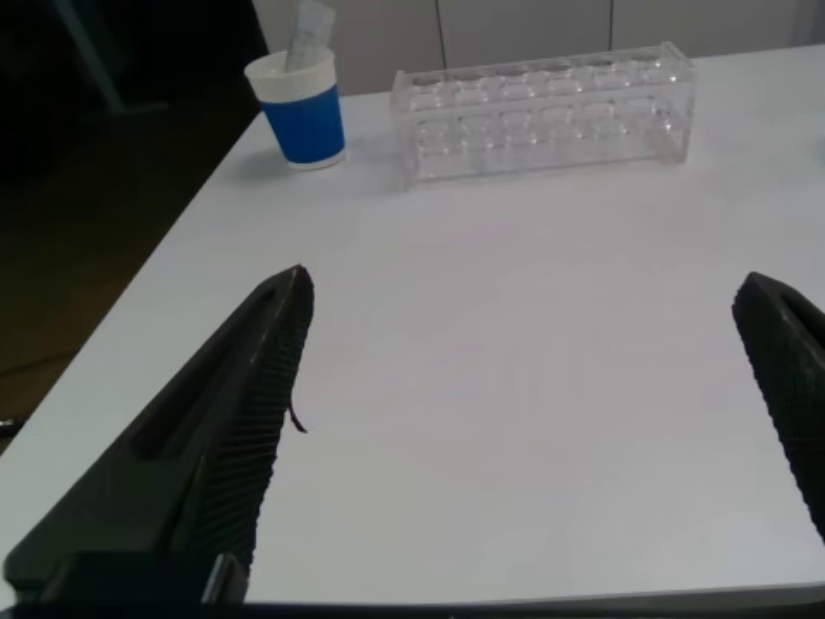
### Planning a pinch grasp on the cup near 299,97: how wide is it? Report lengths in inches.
2.5 in

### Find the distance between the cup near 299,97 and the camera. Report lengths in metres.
0.472 m

